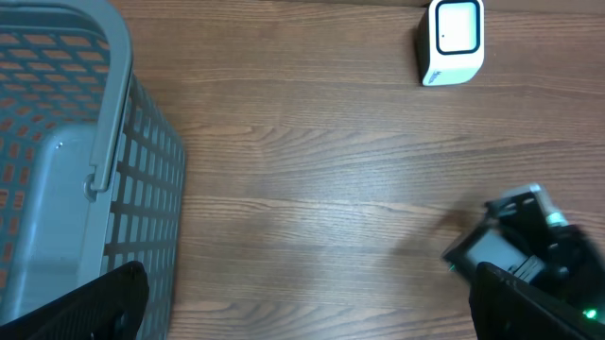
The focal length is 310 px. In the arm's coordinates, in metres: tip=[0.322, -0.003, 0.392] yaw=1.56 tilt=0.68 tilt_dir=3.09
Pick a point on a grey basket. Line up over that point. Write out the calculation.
Grey basket: at (93, 154)
Going straight down, the gripper lands at: (294, 248)
Gap right in the image ≈ -0.150 m
Gap up in the image ≈ 0.071 m
Image right, in the arm's axes = (cos(yaw), sin(yaw)) = (cos(1.56), sin(1.56)) = (0.011, 1.000)
Image up, in the arm's axes = (-sin(yaw), cos(yaw)) = (-1.000, 0.011)
Move = gap right × image right + gap up × image up = -0.150 × (0.011, 1.000) + 0.071 × (-1.000, 0.011) = (-0.073, -0.149) m
New position = tip + move = (0.322, -0.003) + (-0.073, -0.149) = (0.249, -0.152) m
Distance to move = √((-0.073)² + (-0.149)²) = 0.166 m
Lined up before the move (within 0.02 m)? 0.166 ≥ 0.02, so no
